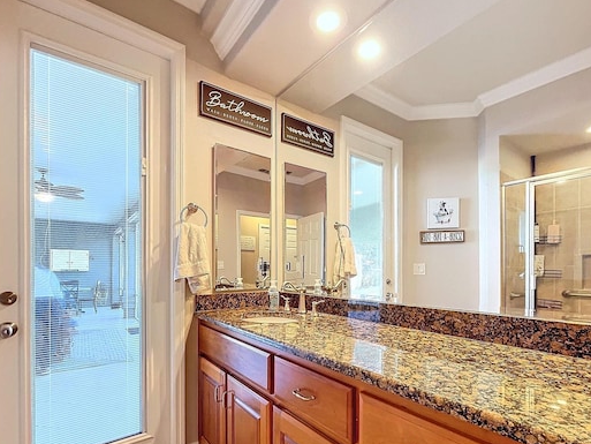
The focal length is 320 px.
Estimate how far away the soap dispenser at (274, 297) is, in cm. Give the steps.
Edge pixels: (273, 280), (274, 311)
Real size ≈ 19.9 cm
Apparent size = √((274 - 273)² + (311 - 280)²) = 31 px
Distance = focal length × real size / apparent size = 320 × 19.9 / 31 = 205.4 cm
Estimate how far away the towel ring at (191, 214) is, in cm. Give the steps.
Edge pixels: (179, 214), (208, 220)
Real size ≈ 16.8 cm
Apparent size = √((208 - 179)² + (220 - 214)²) = 30 px
Distance = focal length × real size / apparent size = 320 × 16.8 / 30 = 179.2 cm
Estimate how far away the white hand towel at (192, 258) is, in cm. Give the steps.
Edge pixels: (192, 222), (192, 293)
Real size ≈ 37.6 cm
Apparent size = 293 - 222 = 71 px
Distance = focal length × real size / apparent size = 320 × 37.6 / 71 = 169.5 cm
